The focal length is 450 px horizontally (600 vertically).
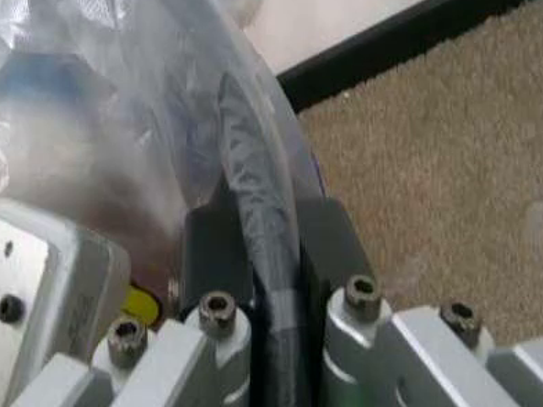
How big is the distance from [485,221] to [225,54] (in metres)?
0.360

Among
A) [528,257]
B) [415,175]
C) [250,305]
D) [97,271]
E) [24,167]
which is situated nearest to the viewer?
[250,305]

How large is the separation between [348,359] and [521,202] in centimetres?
37.4

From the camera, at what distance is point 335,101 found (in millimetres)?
514

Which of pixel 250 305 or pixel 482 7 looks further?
pixel 482 7

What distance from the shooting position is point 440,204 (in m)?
0.436

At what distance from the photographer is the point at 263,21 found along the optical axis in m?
0.449

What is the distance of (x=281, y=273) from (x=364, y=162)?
1.269 ft

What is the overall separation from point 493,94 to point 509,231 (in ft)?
0.347

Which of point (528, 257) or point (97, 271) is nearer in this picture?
point (97, 271)

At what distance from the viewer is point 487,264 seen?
1.328 feet

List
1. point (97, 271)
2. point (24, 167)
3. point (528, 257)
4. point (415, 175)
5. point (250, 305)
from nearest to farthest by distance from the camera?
point (250, 305) → point (97, 271) → point (24, 167) → point (528, 257) → point (415, 175)

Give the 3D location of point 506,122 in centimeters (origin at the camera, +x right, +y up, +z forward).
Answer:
(21.1, 5.6, 44.3)

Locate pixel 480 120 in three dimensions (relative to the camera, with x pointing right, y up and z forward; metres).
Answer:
(0.193, 0.059, 0.452)

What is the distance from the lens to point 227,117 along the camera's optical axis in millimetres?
117

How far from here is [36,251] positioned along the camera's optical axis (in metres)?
0.114

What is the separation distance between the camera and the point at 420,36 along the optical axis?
1.577ft

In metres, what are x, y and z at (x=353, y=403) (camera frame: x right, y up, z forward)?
(0.016, -0.031, 0.097)

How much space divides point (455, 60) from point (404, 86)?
0.166ft

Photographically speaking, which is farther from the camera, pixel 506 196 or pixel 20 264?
pixel 506 196

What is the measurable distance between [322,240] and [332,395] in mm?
27

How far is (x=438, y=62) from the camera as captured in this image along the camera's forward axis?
0.485m

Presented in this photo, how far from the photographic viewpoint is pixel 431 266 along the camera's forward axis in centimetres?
41.8
